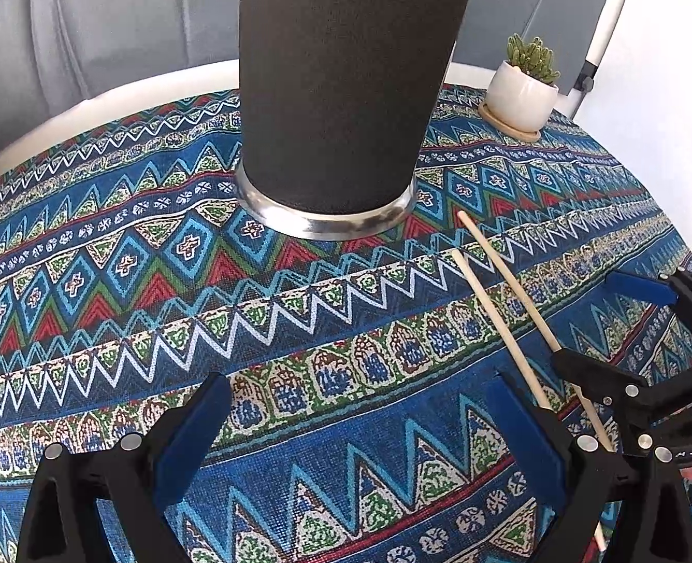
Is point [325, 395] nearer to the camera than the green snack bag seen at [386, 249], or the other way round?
No green snack bag in view, so I can't say.
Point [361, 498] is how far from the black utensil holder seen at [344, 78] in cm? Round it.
16 centimeters
